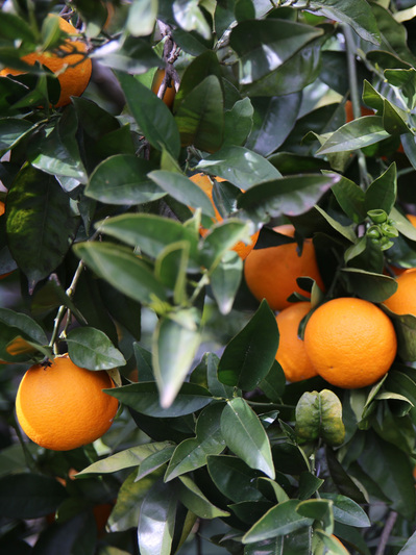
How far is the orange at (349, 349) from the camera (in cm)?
210.9
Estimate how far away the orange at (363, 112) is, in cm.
227.0
